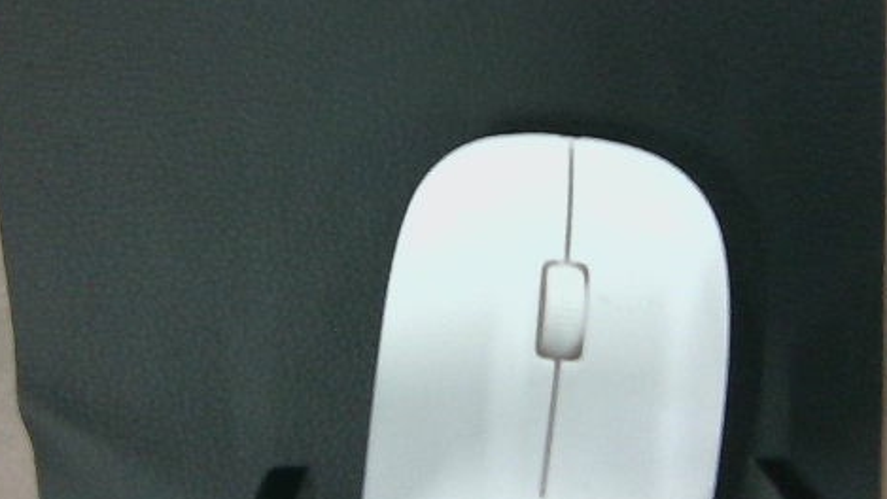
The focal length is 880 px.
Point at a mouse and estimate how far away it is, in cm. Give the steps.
Position in the image: (547, 407)
Opposite edges: (375, 375), (723, 409)
Span in pixels = √((723 - 375)² + (409 - 375)²) = 350 px
True span ≈ 5.8 cm
Distance from the camera = focal length × true span / span in pixels = 880 × 5.8 / 350 = 14.6 cm
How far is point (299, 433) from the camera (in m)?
0.17
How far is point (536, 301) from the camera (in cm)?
14.5
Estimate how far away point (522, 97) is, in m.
0.16
